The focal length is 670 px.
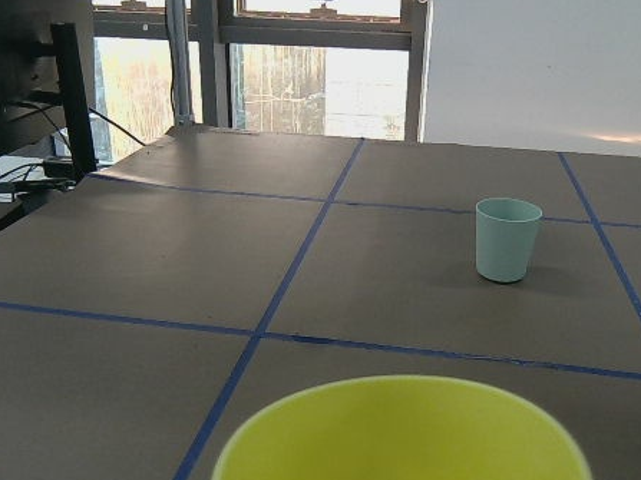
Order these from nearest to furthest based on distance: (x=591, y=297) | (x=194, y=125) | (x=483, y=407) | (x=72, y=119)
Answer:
(x=483, y=407)
(x=591, y=297)
(x=72, y=119)
(x=194, y=125)

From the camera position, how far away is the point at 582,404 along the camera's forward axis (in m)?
0.569

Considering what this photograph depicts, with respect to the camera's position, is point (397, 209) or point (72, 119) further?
point (72, 119)

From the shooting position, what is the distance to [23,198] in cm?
116.9

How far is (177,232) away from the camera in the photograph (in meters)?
0.903

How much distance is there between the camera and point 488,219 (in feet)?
2.500

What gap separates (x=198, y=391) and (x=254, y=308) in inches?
5.98

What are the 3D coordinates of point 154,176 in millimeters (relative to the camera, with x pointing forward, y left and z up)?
(1116, 275, 105)

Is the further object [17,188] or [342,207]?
[17,188]

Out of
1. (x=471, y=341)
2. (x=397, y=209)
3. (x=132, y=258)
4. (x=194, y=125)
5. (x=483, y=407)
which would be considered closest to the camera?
(x=483, y=407)

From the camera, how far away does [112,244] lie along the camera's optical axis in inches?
34.02

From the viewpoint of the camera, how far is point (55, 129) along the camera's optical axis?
4.128 feet

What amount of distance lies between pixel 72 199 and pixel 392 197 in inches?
19.06

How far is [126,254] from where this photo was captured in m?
0.838

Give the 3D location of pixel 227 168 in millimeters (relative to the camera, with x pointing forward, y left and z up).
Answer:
(1175, 163, 126)

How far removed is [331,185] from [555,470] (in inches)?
38.18

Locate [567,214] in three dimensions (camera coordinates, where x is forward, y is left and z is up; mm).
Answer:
(1001, -377, 40)

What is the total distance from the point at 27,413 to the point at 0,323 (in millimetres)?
164

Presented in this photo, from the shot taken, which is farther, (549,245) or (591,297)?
(549,245)

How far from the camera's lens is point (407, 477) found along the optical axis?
0.527 feet

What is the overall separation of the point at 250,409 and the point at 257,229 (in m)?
0.392

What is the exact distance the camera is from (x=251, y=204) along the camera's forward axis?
3.320 feet

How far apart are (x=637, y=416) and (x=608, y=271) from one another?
0.979 feet
